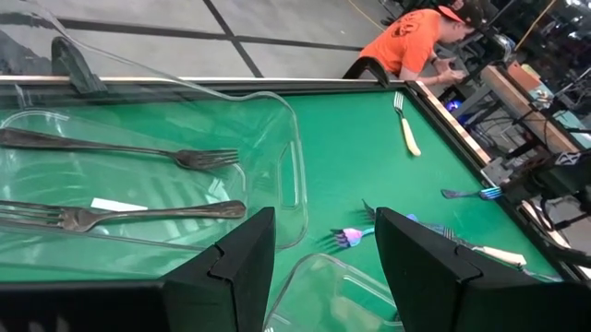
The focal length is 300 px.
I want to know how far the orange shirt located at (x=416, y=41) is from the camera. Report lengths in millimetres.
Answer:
roughly 1976 millimetres
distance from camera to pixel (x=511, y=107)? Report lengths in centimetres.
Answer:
roughly 173.0 centimetres
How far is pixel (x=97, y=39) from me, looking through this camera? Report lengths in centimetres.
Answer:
roughly 146.5 centimetres
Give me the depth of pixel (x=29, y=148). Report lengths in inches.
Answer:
roughly 10.2 inches
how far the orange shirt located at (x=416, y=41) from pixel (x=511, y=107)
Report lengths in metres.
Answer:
roughly 0.710 metres
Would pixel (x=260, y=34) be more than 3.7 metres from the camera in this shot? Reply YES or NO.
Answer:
NO
